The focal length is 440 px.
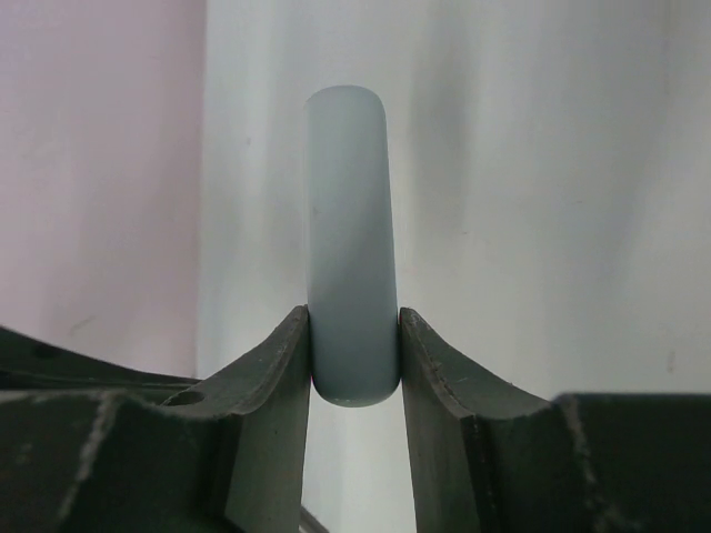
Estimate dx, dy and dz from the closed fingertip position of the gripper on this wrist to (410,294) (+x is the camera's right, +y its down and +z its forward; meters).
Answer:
(0.034, -0.001, 0.134)

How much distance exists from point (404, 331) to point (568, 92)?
6.00 inches

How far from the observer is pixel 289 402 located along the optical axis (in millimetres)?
97

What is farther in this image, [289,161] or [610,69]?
[289,161]

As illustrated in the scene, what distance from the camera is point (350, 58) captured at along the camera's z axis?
0.312 m

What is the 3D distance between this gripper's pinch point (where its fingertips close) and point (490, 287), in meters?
0.117

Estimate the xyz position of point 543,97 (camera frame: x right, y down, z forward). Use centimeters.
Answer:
(9.0, -8.5, 21.3)

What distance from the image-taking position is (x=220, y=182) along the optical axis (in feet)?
1.547

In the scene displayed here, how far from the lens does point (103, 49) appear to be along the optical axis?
1.467ft

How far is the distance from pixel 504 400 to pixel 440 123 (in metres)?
0.217

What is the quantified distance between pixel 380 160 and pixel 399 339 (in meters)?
0.058

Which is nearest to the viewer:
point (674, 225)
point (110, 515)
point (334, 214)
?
point (110, 515)

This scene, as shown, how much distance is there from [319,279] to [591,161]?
0.145 metres

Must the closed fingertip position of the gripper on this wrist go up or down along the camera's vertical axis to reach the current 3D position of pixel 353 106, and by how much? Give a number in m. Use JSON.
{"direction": "up", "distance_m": 0.070}

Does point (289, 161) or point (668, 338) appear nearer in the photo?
point (668, 338)

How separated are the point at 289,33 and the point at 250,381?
1.175 feet

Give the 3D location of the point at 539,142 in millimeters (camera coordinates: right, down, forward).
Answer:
(89, -63, 215)

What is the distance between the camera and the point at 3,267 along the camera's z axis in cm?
43.2

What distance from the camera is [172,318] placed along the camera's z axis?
560 mm

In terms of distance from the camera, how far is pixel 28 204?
0.434m

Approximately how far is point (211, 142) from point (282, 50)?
6.08 inches

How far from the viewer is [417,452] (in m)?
0.108

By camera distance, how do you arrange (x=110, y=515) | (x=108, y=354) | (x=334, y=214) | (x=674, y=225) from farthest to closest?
(x=108, y=354) > (x=674, y=225) > (x=334, y=214) > (x=110, y=515)

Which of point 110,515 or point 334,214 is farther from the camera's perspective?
point 334,214

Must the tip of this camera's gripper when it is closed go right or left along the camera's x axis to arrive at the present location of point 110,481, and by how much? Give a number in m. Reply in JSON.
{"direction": "left", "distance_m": 0.020}

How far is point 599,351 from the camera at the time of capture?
0.661 ft

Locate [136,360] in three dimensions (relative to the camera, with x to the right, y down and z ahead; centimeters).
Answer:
(-28.2, 11.4, 54.2)
